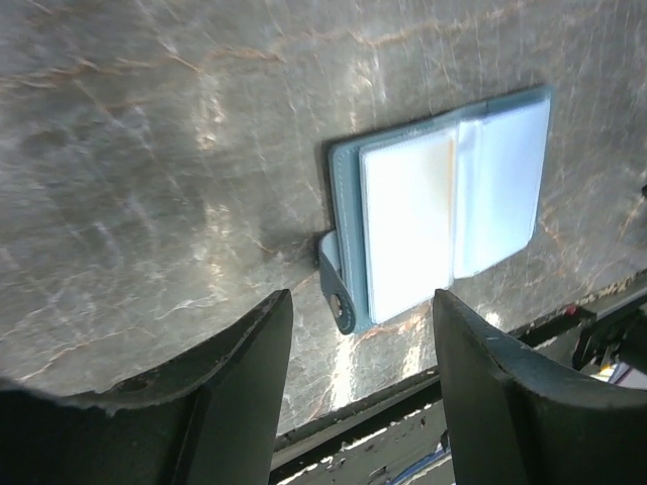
The depth of pixel [25, 254] is 148 mm.
In camera coordinates, the card holder at [439, 212] has a depth of 226 mm.
The depth offset of pixel [106, 239] relative to pixel [267, 458] is 48 mm.
